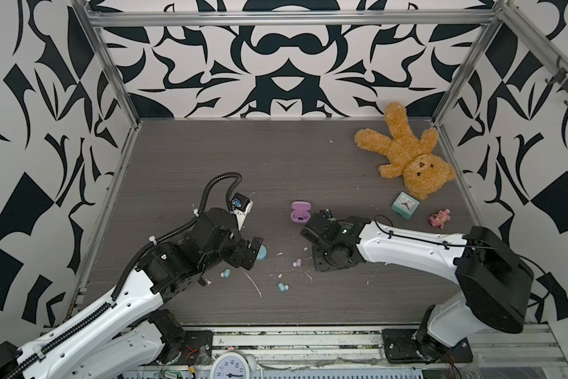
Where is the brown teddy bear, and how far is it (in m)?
(425, 172), 0.981 m
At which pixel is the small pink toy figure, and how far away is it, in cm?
(438, 218), 94.6 cm
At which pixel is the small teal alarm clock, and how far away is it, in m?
(404, 203), 0.991 m
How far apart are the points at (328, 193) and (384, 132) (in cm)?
30.1
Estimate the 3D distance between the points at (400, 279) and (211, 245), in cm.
56.6
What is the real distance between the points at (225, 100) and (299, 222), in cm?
54.9
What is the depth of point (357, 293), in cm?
84.2
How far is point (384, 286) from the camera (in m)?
0.851
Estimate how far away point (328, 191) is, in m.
1.043
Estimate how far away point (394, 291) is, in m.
0.843
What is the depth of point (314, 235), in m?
0.699
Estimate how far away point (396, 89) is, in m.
1.196
